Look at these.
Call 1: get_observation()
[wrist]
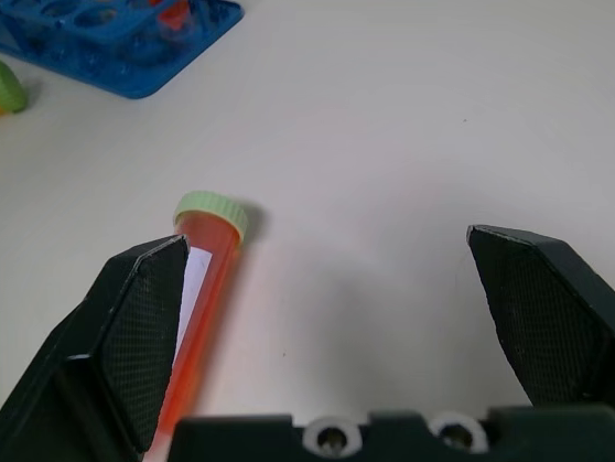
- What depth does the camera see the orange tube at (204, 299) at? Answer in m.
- ~0.175 m
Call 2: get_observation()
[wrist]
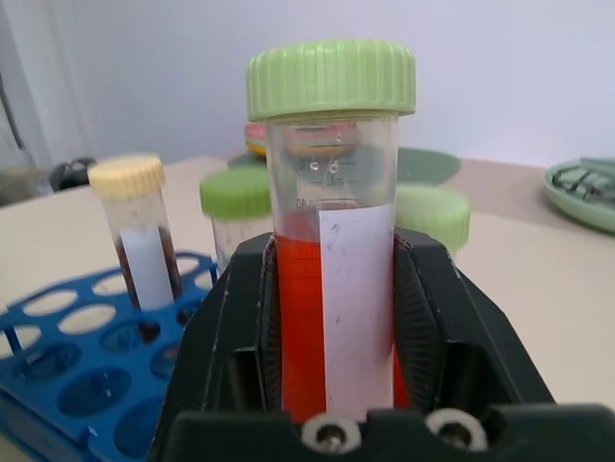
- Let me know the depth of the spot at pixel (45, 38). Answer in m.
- ~1.192 m
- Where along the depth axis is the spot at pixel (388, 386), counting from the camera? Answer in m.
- ~0.090 m
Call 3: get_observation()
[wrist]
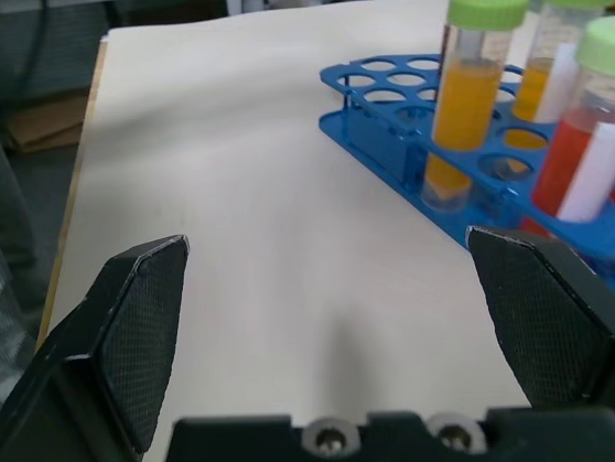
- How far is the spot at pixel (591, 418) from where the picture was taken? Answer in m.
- ~0.048 m
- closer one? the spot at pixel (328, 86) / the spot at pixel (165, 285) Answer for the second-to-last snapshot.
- the spot at pixel (328, 86)
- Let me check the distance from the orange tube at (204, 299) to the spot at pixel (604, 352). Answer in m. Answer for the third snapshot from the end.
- ~0.141 m
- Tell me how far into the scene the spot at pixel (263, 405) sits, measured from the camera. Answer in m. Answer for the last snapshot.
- ~0.167 m
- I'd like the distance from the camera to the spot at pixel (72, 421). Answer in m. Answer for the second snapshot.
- ~0.146 m
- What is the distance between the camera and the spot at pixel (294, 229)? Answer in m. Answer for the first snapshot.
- ~0.206 m
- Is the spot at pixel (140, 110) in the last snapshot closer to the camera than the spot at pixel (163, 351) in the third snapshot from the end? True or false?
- false
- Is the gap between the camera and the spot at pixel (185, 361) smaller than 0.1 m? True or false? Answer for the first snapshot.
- false
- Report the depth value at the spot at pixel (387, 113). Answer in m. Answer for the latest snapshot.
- ~0.271 m
